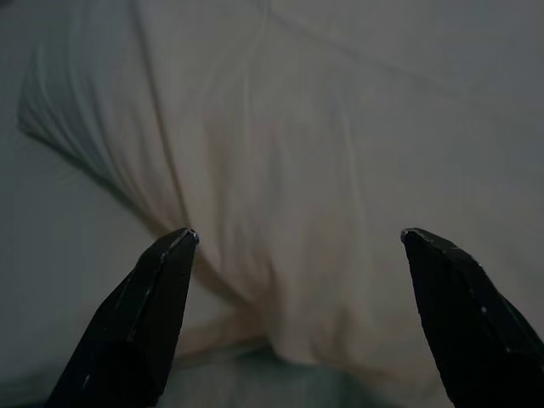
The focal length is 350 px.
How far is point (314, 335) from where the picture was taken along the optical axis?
222mm

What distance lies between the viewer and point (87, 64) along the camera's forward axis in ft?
1.015

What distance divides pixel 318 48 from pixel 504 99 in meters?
0.128

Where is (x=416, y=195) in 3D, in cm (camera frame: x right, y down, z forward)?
(8.2, -0.4, 19.9)

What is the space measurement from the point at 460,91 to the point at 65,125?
0.345 meters

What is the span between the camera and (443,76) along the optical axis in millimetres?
227

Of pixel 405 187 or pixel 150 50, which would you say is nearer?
pixel 405 187

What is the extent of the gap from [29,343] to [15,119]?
0.941 ft

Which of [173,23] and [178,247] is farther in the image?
[173,23]

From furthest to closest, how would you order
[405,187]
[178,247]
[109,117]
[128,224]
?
[128,224]
[109,117]
[405,187]
[178,247]

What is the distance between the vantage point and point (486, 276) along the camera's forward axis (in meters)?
0.078

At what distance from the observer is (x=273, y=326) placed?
0.803 ft

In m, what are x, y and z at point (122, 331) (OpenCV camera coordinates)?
(-0.029, 0.025, 0.067)

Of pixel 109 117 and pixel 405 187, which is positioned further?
pixel 109 117

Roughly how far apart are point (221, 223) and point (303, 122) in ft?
0.294

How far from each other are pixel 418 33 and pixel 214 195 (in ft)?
0.614

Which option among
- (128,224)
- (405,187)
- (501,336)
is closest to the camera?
(501,336)

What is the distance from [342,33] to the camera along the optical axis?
25.4 centimetres

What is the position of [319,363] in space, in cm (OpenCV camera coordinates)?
(3.1, 10.8, 23.1)

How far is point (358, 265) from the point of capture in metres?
0.203

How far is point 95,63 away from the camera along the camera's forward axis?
305 millimetres

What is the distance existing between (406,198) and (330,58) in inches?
4.62

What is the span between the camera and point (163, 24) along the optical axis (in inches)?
11.24
